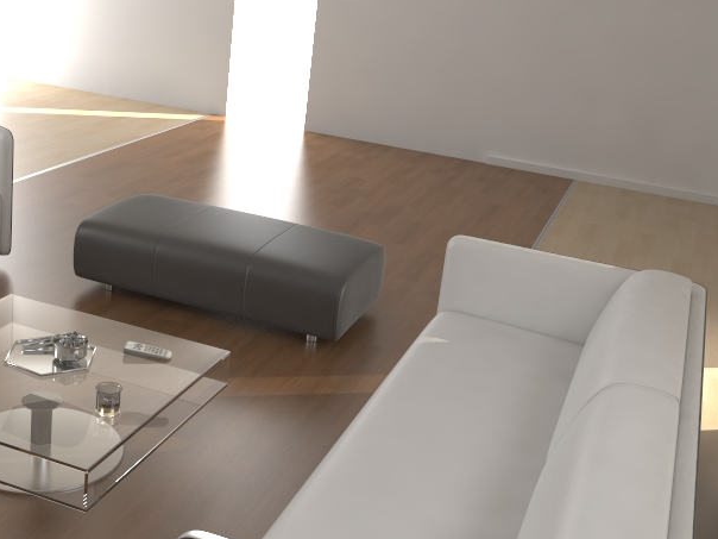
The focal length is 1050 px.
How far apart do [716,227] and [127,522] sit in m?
5.07

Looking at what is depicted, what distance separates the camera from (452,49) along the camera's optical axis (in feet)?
26.0

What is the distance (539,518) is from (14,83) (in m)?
7.76

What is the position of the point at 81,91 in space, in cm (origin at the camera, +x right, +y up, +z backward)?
(-242, 156, -899)

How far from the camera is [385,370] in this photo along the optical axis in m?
4.34

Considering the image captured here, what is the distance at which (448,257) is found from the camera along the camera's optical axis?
13.0 ft

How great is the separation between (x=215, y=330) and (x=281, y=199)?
213cm

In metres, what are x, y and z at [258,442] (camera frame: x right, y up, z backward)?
(-0.35, -0.59, -3.66)

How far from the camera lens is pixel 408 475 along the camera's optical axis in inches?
111

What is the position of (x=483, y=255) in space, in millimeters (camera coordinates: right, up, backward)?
(453, 54, -3919)

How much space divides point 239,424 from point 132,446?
77 centimetres

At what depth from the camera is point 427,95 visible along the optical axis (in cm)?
809

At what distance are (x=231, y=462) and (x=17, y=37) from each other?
671 centimetres

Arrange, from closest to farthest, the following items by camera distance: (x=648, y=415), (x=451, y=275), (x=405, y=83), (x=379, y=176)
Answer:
(x=648, y=415) → (x=451, y=275) → (x=379, y=176) → (x=405, y=83)

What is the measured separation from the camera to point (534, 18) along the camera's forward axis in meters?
7.68

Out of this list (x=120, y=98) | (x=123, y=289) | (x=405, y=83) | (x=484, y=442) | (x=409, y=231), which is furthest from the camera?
(x=120, y=98)

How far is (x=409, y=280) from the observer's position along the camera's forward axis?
5.40m

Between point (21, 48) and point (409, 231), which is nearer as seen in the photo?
point (409, 231)

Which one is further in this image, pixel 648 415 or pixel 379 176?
pixel 379 176

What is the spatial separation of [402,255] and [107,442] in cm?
303

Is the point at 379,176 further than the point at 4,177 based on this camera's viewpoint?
Yes

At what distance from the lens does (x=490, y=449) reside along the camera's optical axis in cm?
304

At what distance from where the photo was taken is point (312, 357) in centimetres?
437
